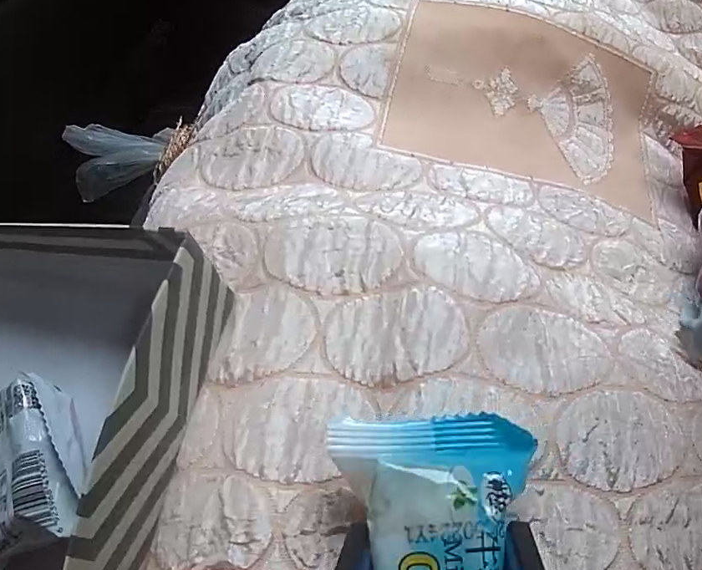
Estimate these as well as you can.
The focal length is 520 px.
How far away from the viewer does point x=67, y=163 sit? 38.7 centimeters.
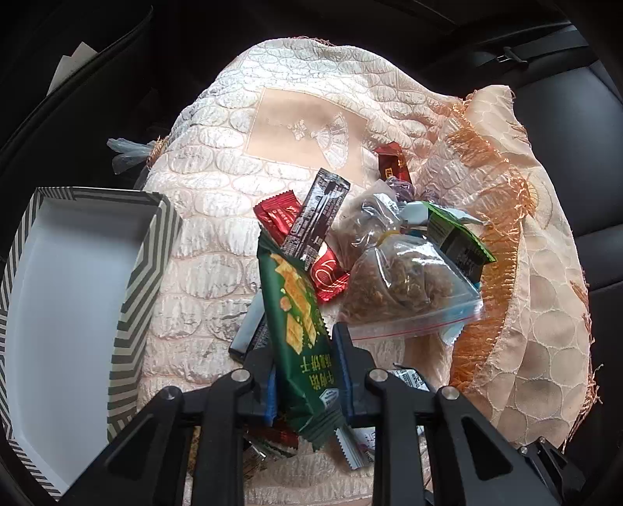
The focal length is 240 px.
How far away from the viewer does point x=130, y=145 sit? 29.0 centimeters.
